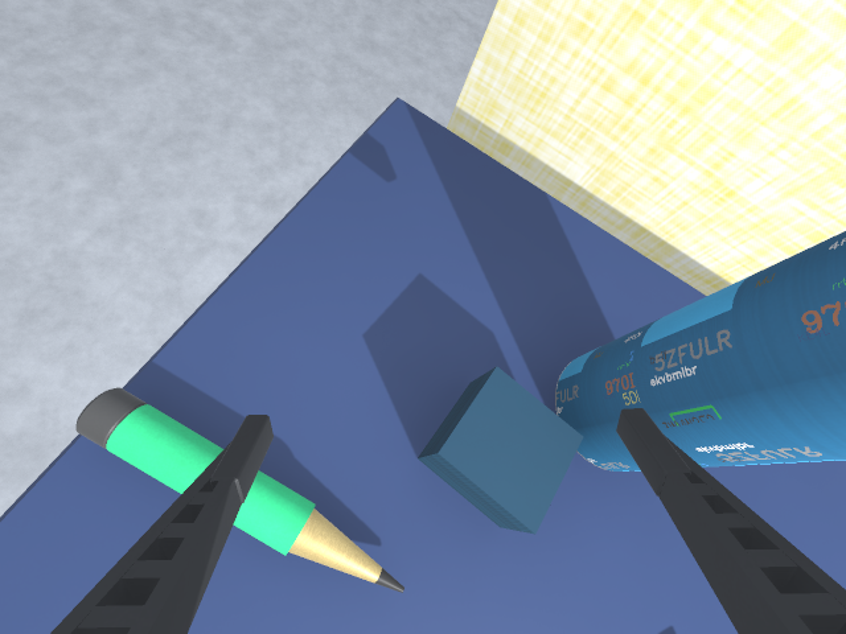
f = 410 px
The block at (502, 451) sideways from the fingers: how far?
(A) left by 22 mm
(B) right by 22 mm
B
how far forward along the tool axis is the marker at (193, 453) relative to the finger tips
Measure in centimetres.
0.8 cm.
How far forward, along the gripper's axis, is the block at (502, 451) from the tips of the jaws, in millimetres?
19 mm.
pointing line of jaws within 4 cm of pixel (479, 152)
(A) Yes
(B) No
B
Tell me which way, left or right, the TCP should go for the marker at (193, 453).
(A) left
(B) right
A
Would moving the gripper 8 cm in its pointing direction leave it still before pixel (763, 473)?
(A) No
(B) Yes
A
